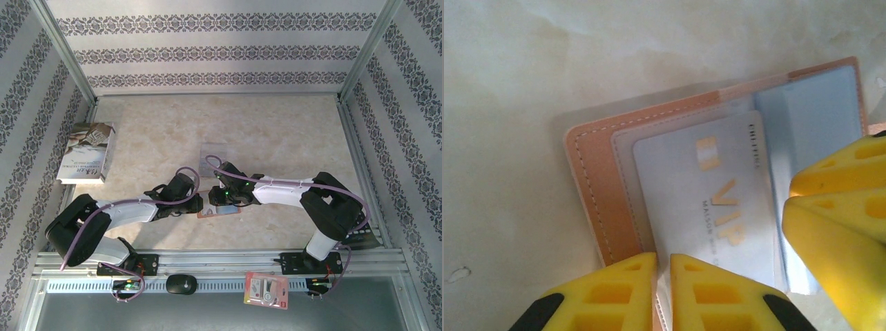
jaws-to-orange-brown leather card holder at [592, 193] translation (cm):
2.2 to the left; 2.8 up; 0.2 forward
